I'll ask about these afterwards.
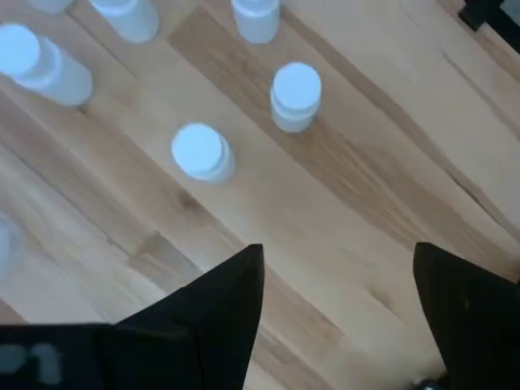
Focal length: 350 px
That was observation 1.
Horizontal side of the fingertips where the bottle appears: left
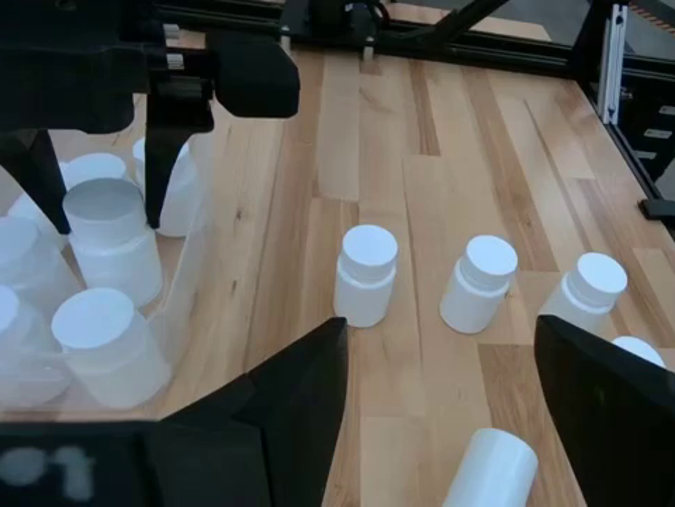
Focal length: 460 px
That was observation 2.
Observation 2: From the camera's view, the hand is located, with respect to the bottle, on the left.
